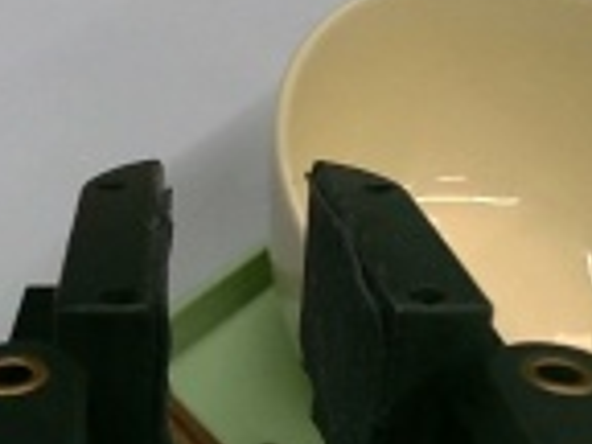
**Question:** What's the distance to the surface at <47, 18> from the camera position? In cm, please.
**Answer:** 27.7 centimetres

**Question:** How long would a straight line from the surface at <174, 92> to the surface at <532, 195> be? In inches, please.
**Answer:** 4.2 inches

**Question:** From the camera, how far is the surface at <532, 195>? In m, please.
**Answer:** 0.229 metres

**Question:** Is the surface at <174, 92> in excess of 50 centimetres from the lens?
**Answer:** no

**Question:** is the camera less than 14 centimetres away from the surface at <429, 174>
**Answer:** no

